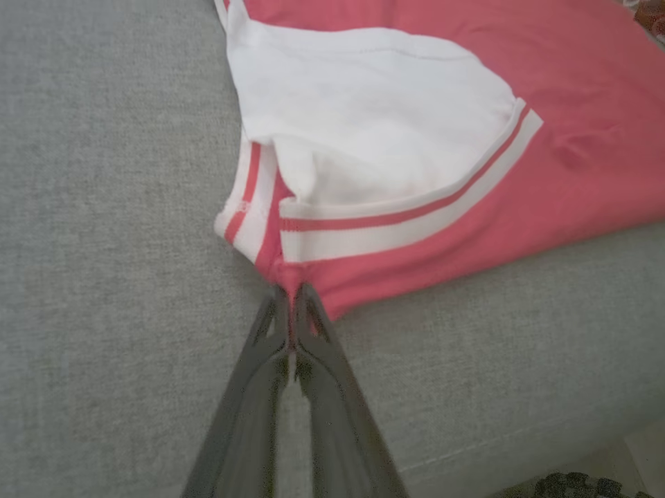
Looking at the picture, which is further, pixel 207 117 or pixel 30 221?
pixel 207 117

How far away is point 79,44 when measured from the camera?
0.408 ft

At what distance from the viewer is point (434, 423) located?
125 millimetres

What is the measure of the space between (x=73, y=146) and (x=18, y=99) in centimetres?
2.8

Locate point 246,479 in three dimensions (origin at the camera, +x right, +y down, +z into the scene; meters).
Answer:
(-0.014, 0.037, 0.051)

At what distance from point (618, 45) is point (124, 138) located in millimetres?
384

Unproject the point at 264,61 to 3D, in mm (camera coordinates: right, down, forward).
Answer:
(-29, -80, 144)

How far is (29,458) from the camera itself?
0.248ft

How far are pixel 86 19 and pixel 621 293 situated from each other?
0.283m

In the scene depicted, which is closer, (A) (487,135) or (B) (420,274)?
(B) (420,274)

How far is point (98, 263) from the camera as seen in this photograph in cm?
9.7

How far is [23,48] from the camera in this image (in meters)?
0.115

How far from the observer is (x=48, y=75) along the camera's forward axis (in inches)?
4.47

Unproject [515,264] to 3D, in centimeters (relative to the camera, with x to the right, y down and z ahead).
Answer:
(8.2, 0.7, 16.1)

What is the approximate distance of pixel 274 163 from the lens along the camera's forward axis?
0.380 feet

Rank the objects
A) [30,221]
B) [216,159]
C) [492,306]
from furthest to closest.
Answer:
[492,306], [216,159], [30,221]

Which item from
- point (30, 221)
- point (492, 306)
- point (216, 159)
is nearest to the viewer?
point (30, 221)

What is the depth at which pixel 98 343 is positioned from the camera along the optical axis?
90 mm

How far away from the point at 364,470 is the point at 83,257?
0.323ft

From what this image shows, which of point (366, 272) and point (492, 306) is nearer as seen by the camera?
point (366, 272)

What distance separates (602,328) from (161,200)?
0.205 meters

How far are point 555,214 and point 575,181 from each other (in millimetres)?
32

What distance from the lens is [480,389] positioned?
136mm
